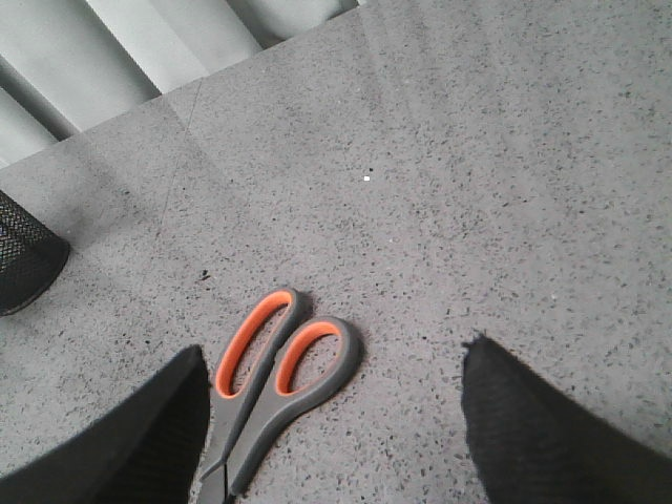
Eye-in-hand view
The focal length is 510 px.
From the camera's viewpoint, is the spot at 457,447 closer in than the spot at 586,112? Write 1 for yes and 0 for no. 1
Please identify which of the spot at 317,103 and the spot at 394,298 is nearest the camera. Answer in a sentence. Between the spot at 317,103 and the spot at 394,298, the one closer to the camera is the spot at 394,298.
Give me the range from the camera to the spot at 290,380. No need to be exact. Answer in a sentence. From the viewpoint of this photo, the spot at 290,380 is 27 cm away.
How far away from the viewer does the spot at 413,126 sit? No need to be exact. Answer in a sentence. From the lens, the spot at 413,126 is about 36 cm away.
Please report the distance between the lens and the spot at 608,172. No need to be exact. Answer in a sentence. The distance from the camera to the spot at 608,172 is 27 cm.
Measure the straight-line distance from the spot at 394,298 to the spot at 290,380. No need to be exact. Answer in a sentence. The spot at 394,298 and the spot at 290,380 sit about 7 cm from each other.
